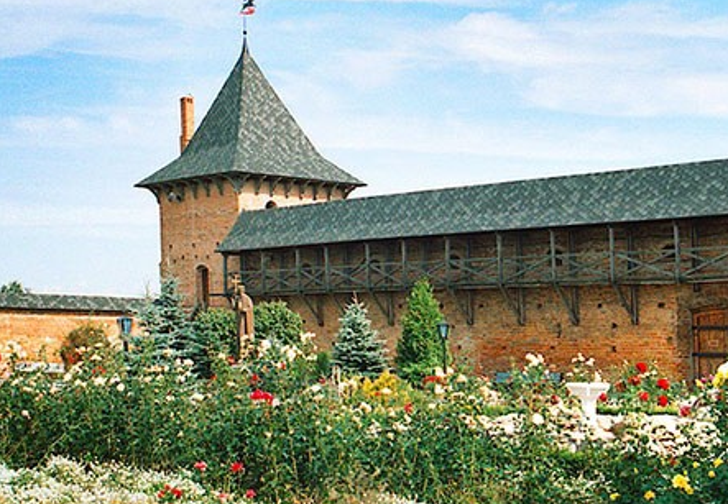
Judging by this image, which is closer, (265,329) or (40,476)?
(40,476)

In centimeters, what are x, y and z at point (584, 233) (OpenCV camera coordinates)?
(413, -34, 1971)

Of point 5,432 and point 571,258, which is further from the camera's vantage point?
point 571,258

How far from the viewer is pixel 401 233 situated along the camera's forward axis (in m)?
22.0

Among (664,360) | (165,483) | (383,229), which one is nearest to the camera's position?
(165,483)

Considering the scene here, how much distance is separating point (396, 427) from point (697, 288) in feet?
39.7

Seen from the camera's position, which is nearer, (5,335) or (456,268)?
(456,268)

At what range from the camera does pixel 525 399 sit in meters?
8.55

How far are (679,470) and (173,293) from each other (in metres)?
18.2

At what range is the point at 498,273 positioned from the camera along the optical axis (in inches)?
803

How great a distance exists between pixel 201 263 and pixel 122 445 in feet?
66.7

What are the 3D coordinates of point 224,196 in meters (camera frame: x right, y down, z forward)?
(-3.63, -1.46, 27.73)

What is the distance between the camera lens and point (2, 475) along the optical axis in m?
7.61

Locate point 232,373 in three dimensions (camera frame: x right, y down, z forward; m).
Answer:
(-0.99, 0.91, 8.02)

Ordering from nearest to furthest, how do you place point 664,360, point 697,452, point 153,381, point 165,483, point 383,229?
point 697,452, point 165,483, point 153,381, point 664,360, point 383,229

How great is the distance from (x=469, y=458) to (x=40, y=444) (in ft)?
11.7

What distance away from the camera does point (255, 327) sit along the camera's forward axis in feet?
70.7

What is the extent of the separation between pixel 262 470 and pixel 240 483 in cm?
17

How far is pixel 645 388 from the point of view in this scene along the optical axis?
10973 mm

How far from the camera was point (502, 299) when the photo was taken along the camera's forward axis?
823 inches

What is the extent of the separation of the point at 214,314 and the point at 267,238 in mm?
2980

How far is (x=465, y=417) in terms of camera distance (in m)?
7.55

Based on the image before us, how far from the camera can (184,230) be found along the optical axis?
29.0m
